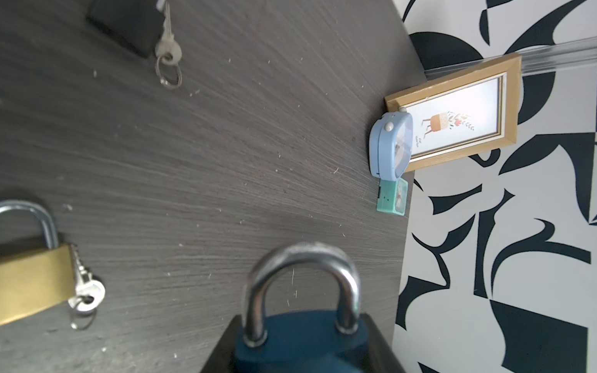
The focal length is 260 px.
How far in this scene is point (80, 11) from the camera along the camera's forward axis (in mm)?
138

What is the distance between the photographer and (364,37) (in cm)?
37.9

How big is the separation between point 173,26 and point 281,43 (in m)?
0.108

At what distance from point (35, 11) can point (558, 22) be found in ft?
2.436

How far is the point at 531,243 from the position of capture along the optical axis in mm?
502

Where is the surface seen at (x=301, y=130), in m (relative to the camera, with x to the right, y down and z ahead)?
(0.004, -0.058, 0.286)

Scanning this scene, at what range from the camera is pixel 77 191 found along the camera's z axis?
143 millimetres

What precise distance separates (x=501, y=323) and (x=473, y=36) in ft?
1.805

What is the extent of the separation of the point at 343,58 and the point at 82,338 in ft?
1.171

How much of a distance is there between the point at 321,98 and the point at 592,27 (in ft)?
1.874

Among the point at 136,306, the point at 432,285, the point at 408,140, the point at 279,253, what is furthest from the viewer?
the point at 432,285

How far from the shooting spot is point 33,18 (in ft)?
0.412

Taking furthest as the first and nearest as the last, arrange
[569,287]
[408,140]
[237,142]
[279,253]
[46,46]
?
[569,287] > [408,140] > [237,142] > [46,46] > [279,253]

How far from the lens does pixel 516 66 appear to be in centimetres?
38.3

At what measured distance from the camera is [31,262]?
0.405 ft

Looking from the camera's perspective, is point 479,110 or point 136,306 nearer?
point 136,306

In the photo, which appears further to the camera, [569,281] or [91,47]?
[569,281]

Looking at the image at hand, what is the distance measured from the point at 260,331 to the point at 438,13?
0.635m

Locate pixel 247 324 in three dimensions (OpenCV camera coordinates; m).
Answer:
(-0.014, 0.037, 0.075)

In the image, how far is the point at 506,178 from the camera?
551 mm

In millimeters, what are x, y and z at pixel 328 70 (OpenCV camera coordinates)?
(37, -134, 317)

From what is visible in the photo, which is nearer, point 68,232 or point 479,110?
point 68,232

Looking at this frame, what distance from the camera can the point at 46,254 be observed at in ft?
0.419
